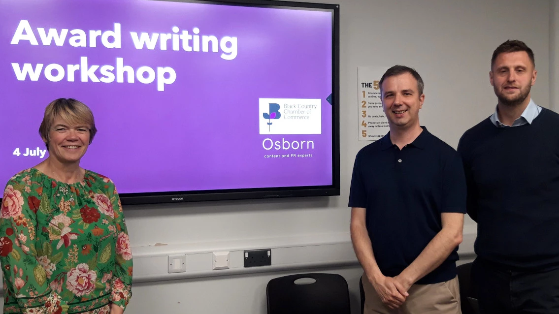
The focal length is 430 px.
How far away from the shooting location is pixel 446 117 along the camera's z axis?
276cm

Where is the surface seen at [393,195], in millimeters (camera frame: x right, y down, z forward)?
(463, 154, 1733)

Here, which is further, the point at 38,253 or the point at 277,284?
the point at 277,284

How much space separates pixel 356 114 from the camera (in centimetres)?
260

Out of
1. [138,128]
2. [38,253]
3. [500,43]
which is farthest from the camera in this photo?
[500,43]

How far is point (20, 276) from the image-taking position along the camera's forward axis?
1421 mm

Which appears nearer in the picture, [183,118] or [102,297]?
[102,297]

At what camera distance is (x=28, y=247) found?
1447mm

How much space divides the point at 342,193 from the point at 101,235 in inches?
57.0

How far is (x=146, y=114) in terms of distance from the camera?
2.25m

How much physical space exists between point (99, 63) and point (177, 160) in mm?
635

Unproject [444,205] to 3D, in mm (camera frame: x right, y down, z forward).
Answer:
(654, 194, 1693)

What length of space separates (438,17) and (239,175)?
5.36 ft

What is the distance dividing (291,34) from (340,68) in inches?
14.6

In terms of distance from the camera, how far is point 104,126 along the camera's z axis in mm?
2193

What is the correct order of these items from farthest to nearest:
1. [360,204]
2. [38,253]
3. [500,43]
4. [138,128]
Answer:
[500,43] > [138,128] > [360,204] > [38,253]

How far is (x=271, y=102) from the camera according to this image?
2.42 m

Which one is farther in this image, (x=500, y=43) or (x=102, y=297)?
(x=500, y=43)

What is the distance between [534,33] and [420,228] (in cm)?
202

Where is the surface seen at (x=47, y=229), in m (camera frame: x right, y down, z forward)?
(-0.82, 0.26, 1.51)

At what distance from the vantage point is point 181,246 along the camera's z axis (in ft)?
7.70

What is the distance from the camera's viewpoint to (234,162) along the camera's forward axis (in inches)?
93.4

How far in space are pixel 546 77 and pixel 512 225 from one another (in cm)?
166
